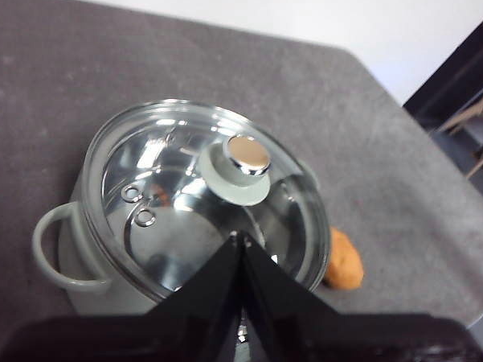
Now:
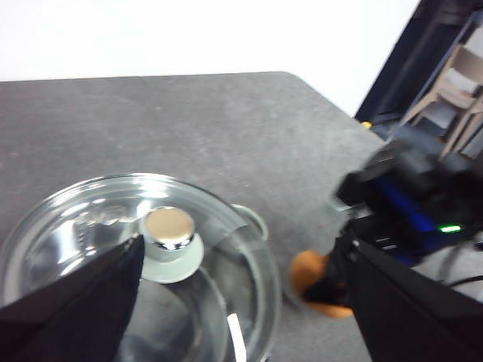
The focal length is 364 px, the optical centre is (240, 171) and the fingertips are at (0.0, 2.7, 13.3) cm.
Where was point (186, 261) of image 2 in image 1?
[254, 190]
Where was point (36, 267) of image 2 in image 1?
[116, 165]
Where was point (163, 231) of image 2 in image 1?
[242, 155]
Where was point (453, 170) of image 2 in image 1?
out of view
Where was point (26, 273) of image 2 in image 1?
[107, 168]
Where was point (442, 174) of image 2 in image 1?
out of view
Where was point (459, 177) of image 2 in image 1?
out of view
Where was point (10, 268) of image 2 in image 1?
[95, 158]
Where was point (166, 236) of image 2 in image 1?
[245, 161]
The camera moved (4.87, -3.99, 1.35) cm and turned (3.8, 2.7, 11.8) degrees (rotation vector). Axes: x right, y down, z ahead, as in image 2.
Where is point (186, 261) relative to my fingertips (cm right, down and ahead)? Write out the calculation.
Same point in image 1: (254, 190)
Lens distortion: small
Without the rotation = (254, 190) rotated by (-3.8, -2.7, -11.8) degrees = (243, 213)
Shift in x = 243 − 186 = 57 px
Pixels from centre = 243 − 240 = 3 px
Depth = (focal length × move right − pixels from centre × move ahead) / shift = (364 × 4.87 − 3 × 1.35) / 57 = (1772.68 − 4.05) / 57 = 1768.63 / 57 = 31.0 cm
Right of the camera = (x − centre x) × depth / focal length = (186 − 240) × 31.0 / 364 = -4.6 cm
Down from the camera = (y − centre y) × depth / focal length = (261 − 171) × 31.0 / 364 = 7.7 cm
From the fingertips = (right, down, depth) − fingertips = (-4.6, 7.7, 31.0) − (0.0, 2.7, 13.3) = (-4.6, 5.0, 17.7) cm
Between the fingers? no
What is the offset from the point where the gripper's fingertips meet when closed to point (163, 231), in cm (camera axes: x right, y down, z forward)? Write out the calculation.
Same point in image 1: (242, 155)
Lens distortion: small
Without the rotation = (242, 155) rotated by (-3.8, -2.7, -11.8) degrees = (224, 181)
Shift in x = 224 − 163 = 61 px
Pixels from centre = 224 − 240 = -16 px
Depth = (focal length × move right − pixels from centre × move ahead) / shift = (364 × 4.87 − (-16) × 1.35) / 61 = (1772.68 − (-21.6)) / 61 = 1794.28 / 61 = 29.4 cm
Right of the camera = (x − centre x) × depth / focal length = (163 − 240) × 29.4 / 364 = -6.2 cm
Down from the camera = (y − centre y) × depth / focal length = (231 − 171) × 29.4 / 364 = 4.8 cm
From the fingertips = (right, down, depth) − fingertips = (-6.2, 4.8, 29.4) − (0.0, 2.7, 13.3) = (-6.2, 2.1, 16.1) cm
Between the fingers? no
